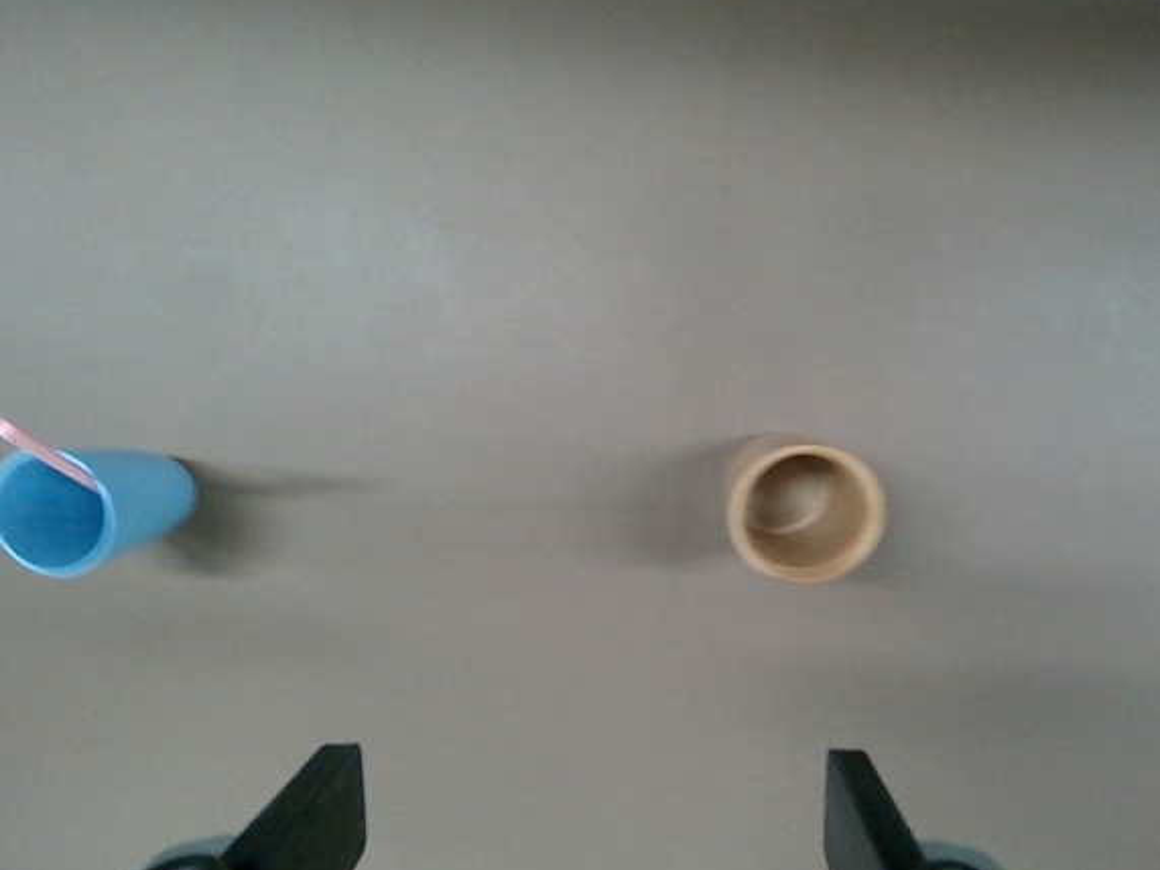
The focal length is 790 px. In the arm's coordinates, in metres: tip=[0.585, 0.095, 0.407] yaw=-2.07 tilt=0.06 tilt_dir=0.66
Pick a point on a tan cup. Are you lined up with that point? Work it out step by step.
Tan cup: at (805, 503)
Spot straight below the gripper: (667, 511)
Gap right in the image ≈ 0.097 m
Gap up in the image ≈ 0.007 m
Image right, in the arm's axes = (cos(yaw), sin(yaw)) = (cos(-2.07), sin(-2.07)) = (-0.479, -0.878)
Image up, in the arm's axes = (-sin(yaw), cos(yaw)) = (0.878, -0.479)
Move = gap right × image right + gap up × image up = 0.097 × (-0.479, -0.878) + 0.007 × (0.878, -0.479) = (-0.040, -0.089) m
New position = tip + move = (0.585, 0.095) + (-0.040, -0.089) = (0.545, 0.006) m
Length of the move = √((-0.040)² + (-0.089)²) = 0.098 m
Lined up (within 0.02 m)? 0.098 ≥ 0.02, so no
